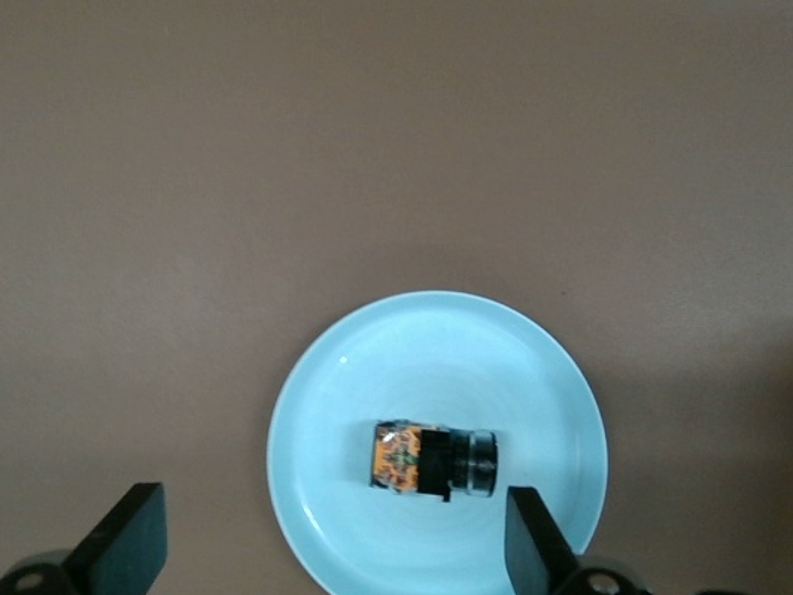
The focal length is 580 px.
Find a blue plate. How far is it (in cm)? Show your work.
Location: (453, 360)
Opposite edges: (314, 578), (555, 341)
Size in pixels = √((555 - 314)² + (578 - 341)²) = 338 px
Real size ≈ 18.7 cm
Depth = focal length · real size / size in pixels = 580 · 18.7 / 338 = 32.1 cm
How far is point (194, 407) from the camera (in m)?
0.343
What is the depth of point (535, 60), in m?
0.352
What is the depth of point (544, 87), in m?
0.351
